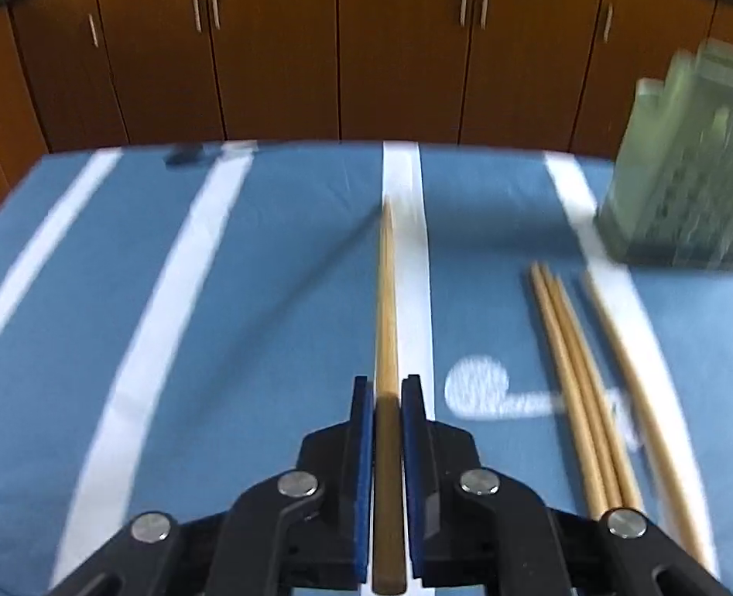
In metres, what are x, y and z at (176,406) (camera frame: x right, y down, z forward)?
(-0.092, 0.053, 0.214)

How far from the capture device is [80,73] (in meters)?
1.27

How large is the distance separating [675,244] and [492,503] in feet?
0.92

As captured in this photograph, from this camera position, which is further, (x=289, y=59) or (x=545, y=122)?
(x=545, y=122)

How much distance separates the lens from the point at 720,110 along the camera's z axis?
0.613 feet

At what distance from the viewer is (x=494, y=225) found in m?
0.31

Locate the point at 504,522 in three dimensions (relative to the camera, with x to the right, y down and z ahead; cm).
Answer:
(2.0, 3.3, 6.2)

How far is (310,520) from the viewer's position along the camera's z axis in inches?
2.70

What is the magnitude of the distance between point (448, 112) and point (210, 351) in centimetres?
134.2

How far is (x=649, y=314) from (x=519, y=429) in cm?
12.3

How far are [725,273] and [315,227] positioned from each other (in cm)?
30.1

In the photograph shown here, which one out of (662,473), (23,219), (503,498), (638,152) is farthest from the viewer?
(23,219)

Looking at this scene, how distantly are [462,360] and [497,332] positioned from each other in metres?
0.03

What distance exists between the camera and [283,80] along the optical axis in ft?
4.35

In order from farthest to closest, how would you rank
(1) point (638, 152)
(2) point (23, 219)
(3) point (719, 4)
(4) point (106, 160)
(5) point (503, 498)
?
1. (3) point (719, 4)
2. (4) point (106, 160)
3. (2) point (23, 219)
4. (1) point (638, 152)
5. (5) point (503, 498)

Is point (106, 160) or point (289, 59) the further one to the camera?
point (289, 59)

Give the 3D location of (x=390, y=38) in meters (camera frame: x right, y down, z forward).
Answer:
(0.063, -0.741, 1.217)

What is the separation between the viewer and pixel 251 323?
251 millimetres

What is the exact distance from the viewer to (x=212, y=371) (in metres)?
0.23

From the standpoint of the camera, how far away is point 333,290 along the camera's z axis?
0.877ft

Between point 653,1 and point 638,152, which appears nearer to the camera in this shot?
point 638,152

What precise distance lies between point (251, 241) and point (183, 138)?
140.2 cm

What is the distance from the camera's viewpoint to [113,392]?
0.22 m
